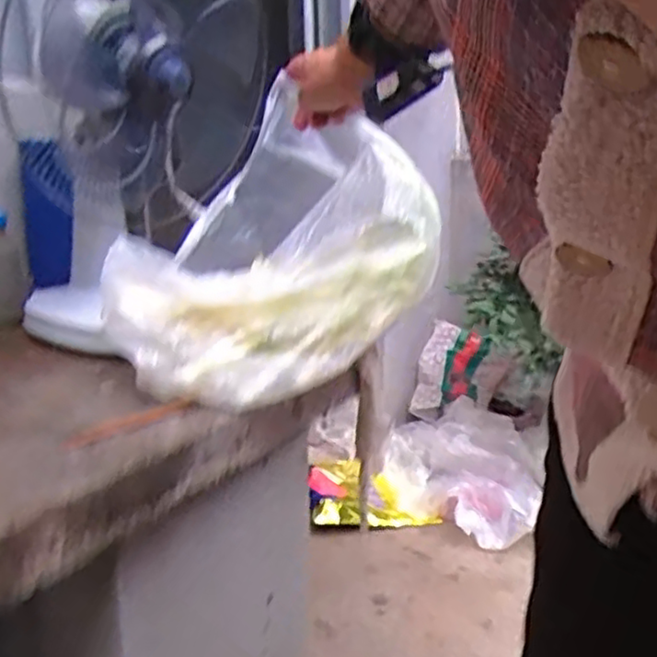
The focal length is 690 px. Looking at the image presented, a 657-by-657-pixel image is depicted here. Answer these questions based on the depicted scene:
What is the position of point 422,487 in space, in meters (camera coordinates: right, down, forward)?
(0.245, 0.412, 1.799)

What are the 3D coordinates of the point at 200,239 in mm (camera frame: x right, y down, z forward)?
(-135, -94, 732)

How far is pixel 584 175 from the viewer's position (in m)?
0.190

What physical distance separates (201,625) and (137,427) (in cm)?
18.6

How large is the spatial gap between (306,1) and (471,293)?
79.3 cm

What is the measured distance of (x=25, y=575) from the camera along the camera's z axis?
434 mm

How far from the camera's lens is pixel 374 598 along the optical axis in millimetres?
1425

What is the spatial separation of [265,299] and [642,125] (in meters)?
0.502

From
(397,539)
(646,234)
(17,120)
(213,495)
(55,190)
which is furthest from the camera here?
(397,539)

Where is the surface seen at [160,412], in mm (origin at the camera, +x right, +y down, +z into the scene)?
(-146, 73, 601)

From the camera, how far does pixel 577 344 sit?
0.892 ft

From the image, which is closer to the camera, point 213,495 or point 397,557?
point 213,495

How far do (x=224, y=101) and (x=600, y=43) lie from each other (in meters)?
0.724

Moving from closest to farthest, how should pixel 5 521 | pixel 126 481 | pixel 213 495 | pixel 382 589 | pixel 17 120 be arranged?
1. pixel 5 521
2. pixel 126 481
3. pixel 213 495
4. pixel 17 120
5. pixel 382 589

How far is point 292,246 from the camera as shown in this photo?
2.208 feet

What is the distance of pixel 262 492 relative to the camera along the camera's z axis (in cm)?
65.2

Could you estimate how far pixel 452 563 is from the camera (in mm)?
1562

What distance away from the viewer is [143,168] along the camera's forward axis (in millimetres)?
847

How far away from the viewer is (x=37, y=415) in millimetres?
591

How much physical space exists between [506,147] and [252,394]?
40.9 cm

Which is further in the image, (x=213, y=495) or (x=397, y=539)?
(x=397, y=539)

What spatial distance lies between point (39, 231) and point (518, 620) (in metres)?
1.087

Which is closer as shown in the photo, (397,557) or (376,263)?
(376,263)
